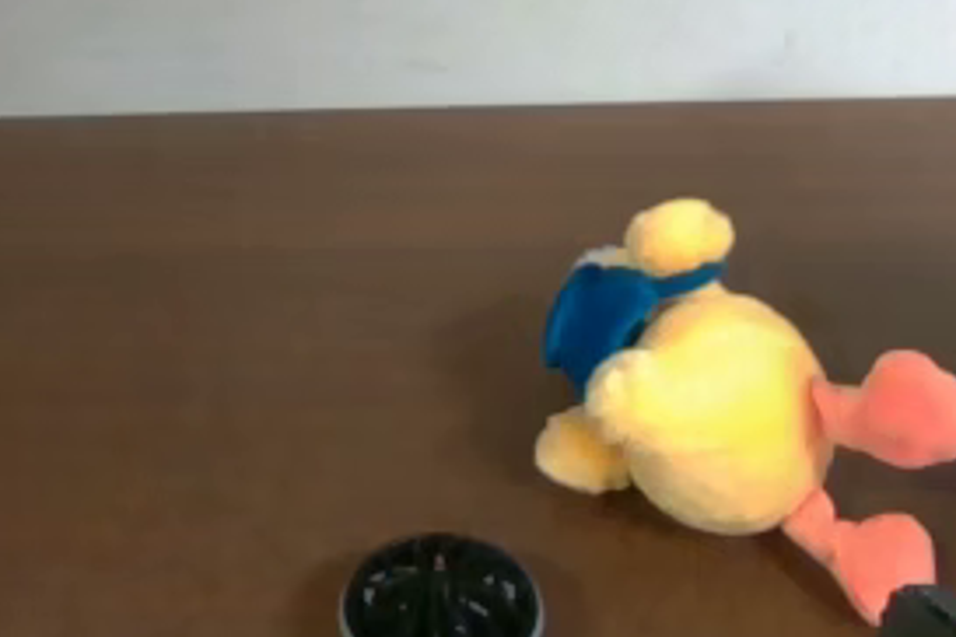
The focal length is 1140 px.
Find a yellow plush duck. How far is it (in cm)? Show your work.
Pixel: (712, 421)
Opposite edges: (555, 308), (913, 468)
Size in pixels = sqrt((913 - 555)^2 + (468 - 308)^2) = 392 px
Real size: about 10.9 cm
Distance from the camera = focal length * real size / size in pixels = 1140 * 10.9 / 392 = 31.7 cm
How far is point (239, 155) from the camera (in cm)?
58.9
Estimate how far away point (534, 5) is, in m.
0.591
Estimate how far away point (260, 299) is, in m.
0.468
